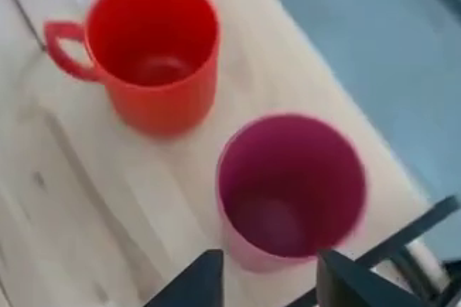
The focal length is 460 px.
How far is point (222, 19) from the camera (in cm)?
40.5
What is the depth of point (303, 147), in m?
0.272
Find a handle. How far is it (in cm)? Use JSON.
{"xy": [62, 30], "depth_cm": 30.4}
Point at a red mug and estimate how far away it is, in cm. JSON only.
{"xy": [147, 30], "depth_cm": 33.9}
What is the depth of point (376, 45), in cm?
158.4
